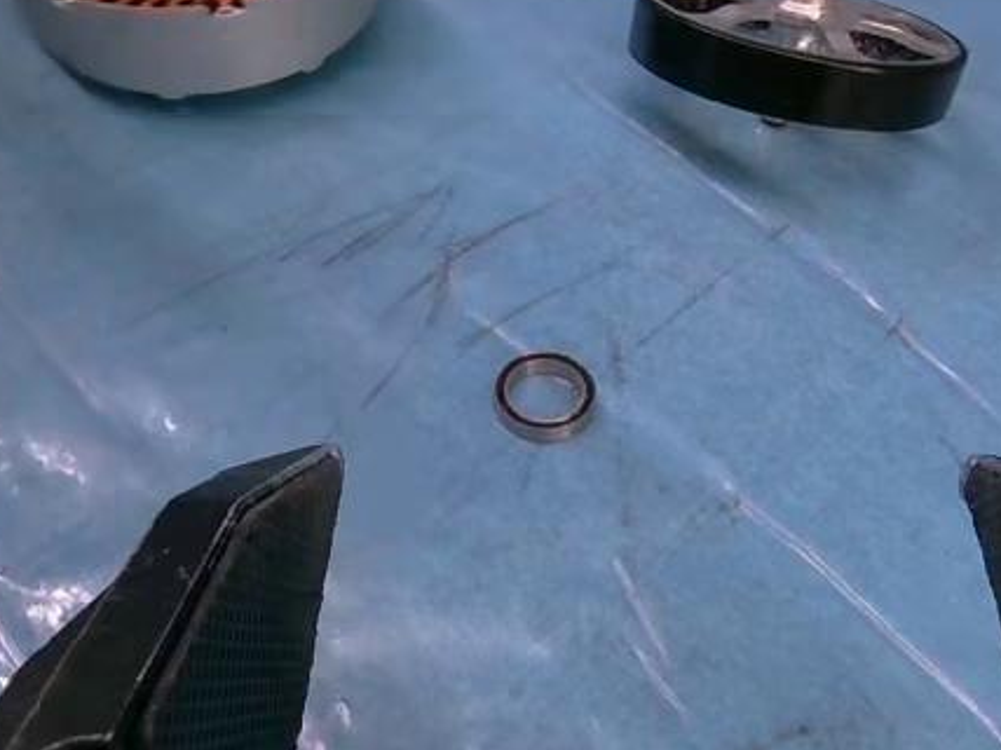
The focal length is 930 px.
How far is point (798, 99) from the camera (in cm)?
20.7
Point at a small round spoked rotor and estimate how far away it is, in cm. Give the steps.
Position in the image: (800, 45)
Edges: (628, 37), (965, 66)
Span in the image = sqrt((965 - 628)**2 + (66 - 37)**2) = 338 px
Physical span ~ 8.0 cm
Distance = focal length * physical span / span in the image = 930 * 8.0 / 338 = 22.0 cm
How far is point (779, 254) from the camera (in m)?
0.219
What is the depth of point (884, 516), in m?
0.178
